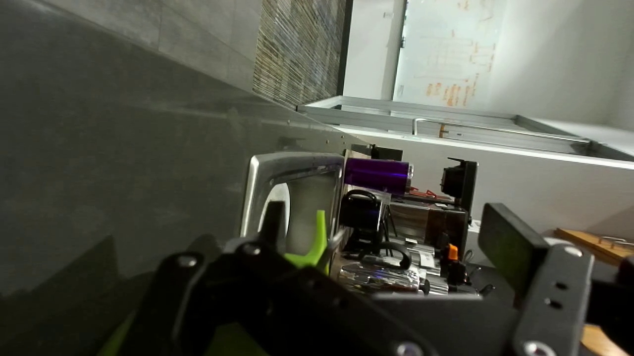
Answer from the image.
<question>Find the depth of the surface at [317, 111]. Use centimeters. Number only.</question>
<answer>350</answer>
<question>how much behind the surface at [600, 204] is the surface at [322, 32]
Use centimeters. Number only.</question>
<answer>178</answer>
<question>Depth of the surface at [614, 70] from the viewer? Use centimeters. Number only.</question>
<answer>436</answer>
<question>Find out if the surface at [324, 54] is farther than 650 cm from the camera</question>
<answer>no</answer>
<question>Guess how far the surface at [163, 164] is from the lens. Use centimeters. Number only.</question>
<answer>19</answer>
